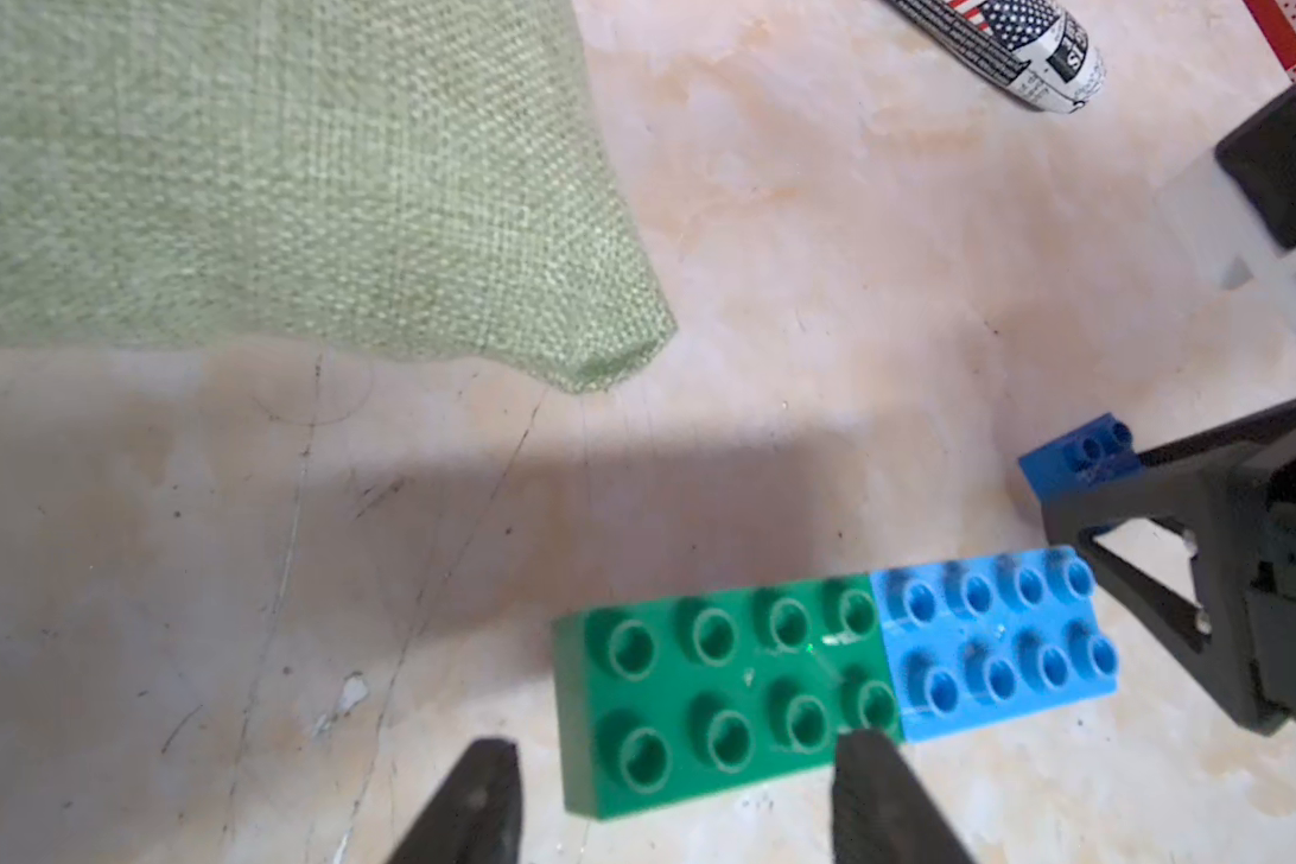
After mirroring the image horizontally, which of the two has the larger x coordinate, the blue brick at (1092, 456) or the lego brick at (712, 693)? the lego brick
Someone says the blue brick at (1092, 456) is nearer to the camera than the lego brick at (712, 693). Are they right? no
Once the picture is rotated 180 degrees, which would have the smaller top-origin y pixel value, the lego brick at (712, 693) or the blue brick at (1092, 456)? the lego brick
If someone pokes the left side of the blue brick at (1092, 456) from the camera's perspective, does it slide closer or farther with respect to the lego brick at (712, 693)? farther
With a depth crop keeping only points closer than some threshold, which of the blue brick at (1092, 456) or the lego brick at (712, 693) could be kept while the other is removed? the lego brick
